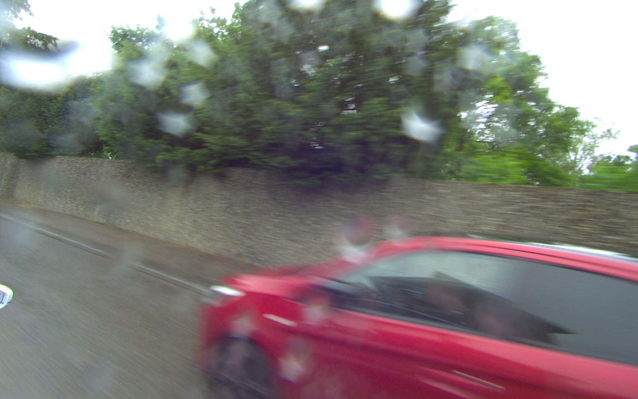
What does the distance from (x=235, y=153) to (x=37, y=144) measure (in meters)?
13.4

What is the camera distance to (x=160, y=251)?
7.69 meters

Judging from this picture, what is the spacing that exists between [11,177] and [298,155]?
706 inches

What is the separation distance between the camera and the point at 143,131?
8.77 meters

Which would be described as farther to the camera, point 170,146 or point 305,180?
point 170,146

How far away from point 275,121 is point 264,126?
1.94 ft

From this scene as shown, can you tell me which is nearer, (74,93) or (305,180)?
(305,180)

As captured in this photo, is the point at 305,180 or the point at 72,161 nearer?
the point at 305,180

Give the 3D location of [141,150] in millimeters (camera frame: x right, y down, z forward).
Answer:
(-4753, -1475, 8693)

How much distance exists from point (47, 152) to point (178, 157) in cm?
901

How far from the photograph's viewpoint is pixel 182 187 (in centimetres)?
931

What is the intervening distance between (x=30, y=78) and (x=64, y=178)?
4316 millimetres

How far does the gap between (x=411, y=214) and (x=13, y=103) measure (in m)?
15.9

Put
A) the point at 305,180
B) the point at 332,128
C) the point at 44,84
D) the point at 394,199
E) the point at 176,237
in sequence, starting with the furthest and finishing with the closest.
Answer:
the point at 44,84
the point at 176,237
the point at 305,180
the point at 394,199
the point at 332,128

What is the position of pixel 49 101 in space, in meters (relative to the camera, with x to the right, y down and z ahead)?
(-11.53, -4.40, 13.96)

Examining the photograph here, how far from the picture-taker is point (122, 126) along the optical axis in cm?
893

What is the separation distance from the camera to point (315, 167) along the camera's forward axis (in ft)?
20.9

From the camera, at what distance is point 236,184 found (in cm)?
828

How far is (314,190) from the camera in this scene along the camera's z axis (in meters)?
7.03

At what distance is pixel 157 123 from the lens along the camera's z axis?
853 centimetres

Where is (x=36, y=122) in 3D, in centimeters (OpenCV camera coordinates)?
(-1158, -337, 1336)

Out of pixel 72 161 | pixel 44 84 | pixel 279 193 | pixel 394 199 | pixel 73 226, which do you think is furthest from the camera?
pixel 44 84

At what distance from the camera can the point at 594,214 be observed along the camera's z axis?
4.57 m
